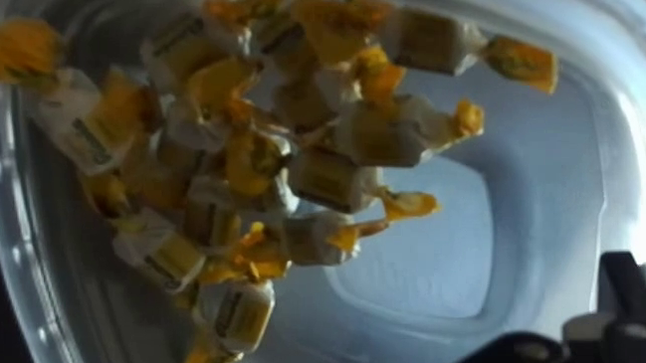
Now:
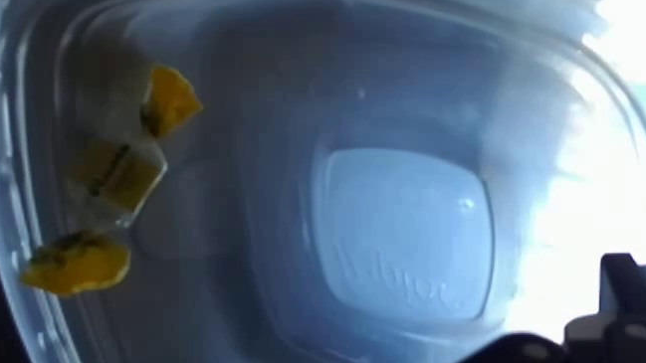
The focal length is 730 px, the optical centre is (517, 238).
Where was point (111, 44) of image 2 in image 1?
moved
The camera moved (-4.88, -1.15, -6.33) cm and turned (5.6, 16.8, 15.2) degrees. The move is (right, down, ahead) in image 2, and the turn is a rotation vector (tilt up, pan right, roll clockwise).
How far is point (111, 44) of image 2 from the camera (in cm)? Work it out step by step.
Same point in image 1: it moved, so can't triangulate
Depth by eye ≈ 17.5 cm
